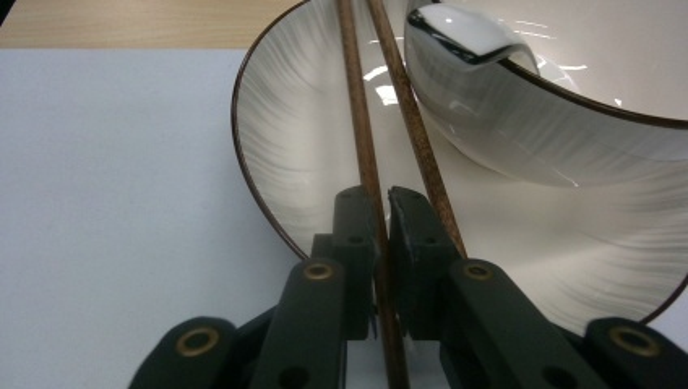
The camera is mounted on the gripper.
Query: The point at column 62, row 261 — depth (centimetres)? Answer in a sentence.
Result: Looking through the camera, the point at column 62, row 261 is about 12.5 centimetres away.
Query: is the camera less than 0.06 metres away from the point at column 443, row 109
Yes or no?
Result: No
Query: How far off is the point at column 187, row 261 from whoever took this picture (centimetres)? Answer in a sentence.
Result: The point at column 187, row 261 has a depth from the camera of 12.9 centimetres.
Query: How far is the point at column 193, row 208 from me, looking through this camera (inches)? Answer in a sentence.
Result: The point at column 193, row 208 sits 5.5 inches from the camera.
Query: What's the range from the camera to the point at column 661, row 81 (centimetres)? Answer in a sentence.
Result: The distance between the lens and the point at column 661, row 81 is 13.0 centimetres.
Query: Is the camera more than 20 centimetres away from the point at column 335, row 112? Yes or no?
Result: No
